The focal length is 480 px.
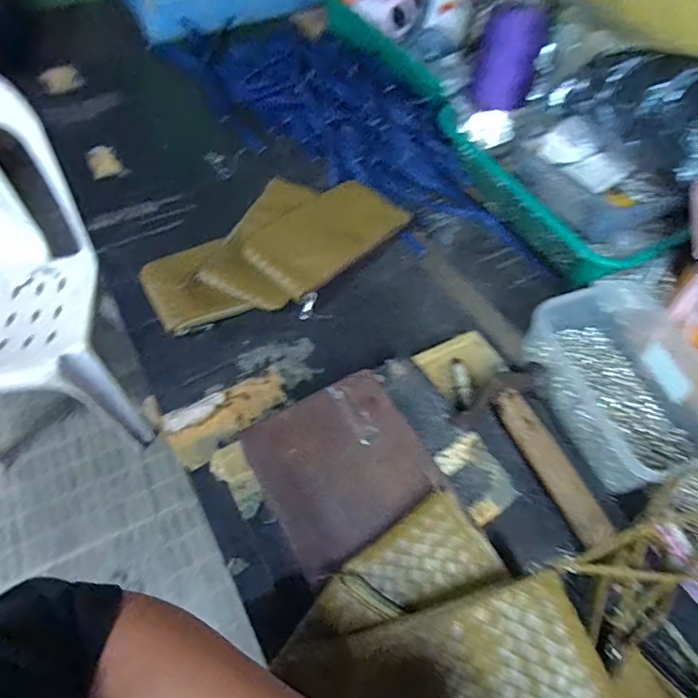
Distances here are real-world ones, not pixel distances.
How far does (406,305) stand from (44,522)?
117.1cm

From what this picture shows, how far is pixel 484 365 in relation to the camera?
51.4cm

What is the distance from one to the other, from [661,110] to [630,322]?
0.23 metres

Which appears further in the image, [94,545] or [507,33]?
[94,545]

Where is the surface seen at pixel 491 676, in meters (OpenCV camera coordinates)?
(0.092, 0.211, 0.310)

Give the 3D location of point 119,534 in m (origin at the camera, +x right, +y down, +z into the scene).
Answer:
(-0.577, 0.465, 1.208)

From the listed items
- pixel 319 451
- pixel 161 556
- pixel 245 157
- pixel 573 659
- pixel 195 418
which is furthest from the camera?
pixel 161 556

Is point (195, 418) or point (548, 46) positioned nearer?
point (195, 418)

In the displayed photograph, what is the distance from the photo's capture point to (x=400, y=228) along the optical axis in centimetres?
63.4

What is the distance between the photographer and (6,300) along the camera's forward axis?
3.610 ft

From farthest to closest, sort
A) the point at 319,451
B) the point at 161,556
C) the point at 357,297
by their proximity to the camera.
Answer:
the point at 161,556 > the point at 357,297 > the point at 319,451

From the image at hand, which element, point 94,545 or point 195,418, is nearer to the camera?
point 195,418

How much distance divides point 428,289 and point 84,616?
0.47m

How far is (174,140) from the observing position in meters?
0.71

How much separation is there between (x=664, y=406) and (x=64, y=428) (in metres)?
1.38

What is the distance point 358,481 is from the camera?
0.40 m

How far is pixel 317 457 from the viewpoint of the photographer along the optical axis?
0.41 m

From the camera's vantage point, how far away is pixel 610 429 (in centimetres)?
49.6

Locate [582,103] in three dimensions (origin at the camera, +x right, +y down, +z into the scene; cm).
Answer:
(27.7, -29.2, 57.2)

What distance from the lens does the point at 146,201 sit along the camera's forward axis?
2.167 feet

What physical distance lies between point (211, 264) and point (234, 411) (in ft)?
0.60

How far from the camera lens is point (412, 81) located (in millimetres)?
680

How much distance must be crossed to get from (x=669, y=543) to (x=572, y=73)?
0.54 metres
